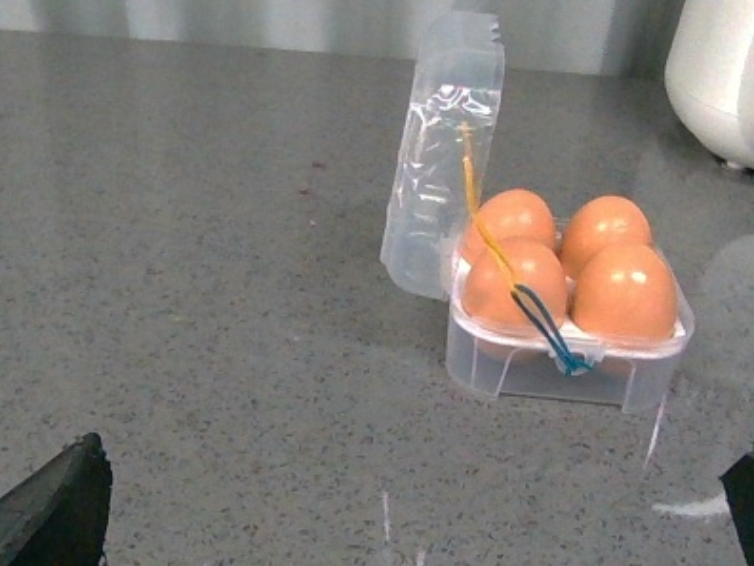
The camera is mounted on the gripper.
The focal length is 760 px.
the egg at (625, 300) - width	3.8 cm
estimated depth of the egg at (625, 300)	29.6 cm
